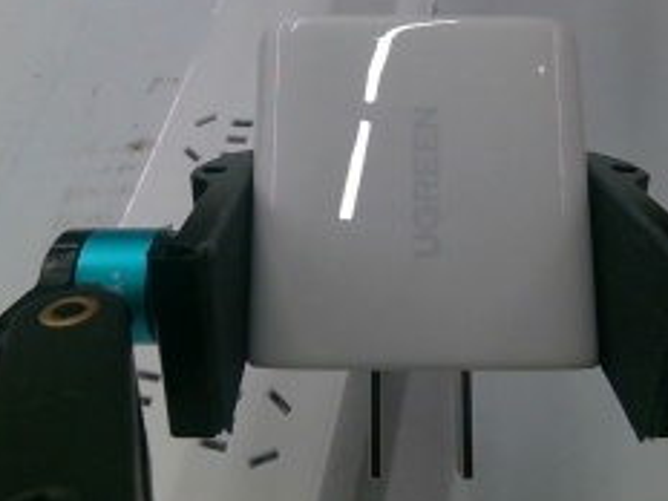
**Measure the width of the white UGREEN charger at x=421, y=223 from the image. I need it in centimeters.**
5.0 centimeters

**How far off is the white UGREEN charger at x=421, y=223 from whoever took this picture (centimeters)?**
9.2 centimeters

